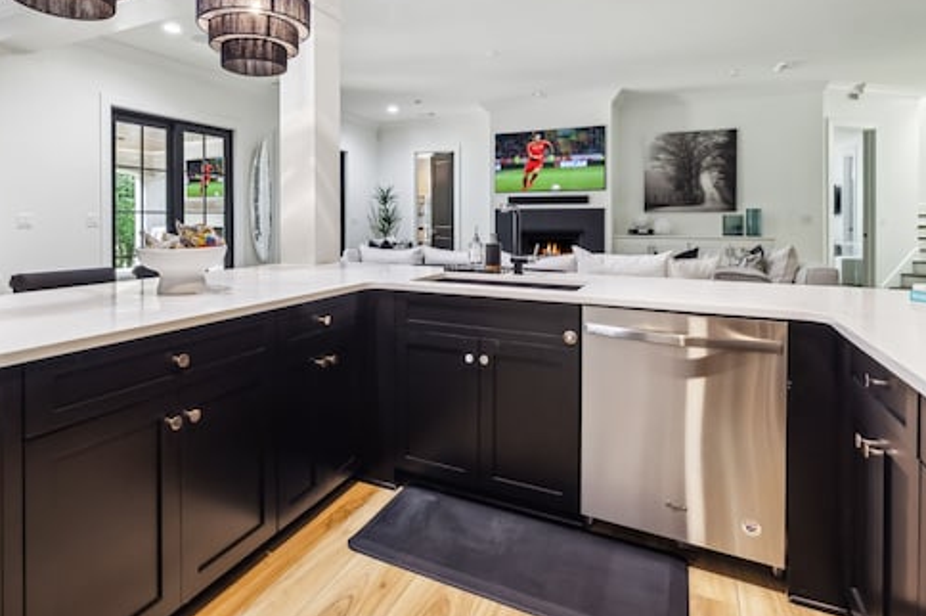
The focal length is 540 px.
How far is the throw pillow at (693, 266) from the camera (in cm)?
366.4
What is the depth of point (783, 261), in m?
4.211
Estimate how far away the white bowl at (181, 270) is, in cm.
188.5
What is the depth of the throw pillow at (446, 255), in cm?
453.5
